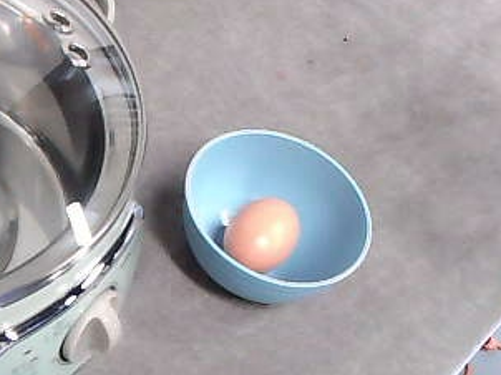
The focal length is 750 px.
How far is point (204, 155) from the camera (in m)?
0.46
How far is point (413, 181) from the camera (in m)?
0.57
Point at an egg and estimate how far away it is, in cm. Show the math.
Location: (261, 238)
Endpoints: (237, 212), (291, 253)
Apparent size = √((291 - 237)² + (253 - 212)²) = 68 px
Actual size ≈ 4.2 cm
Depth = focal length · actual size / apparent size = 750 · 4.2 / 68 = 46.3 cm
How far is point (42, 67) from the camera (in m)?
0.40
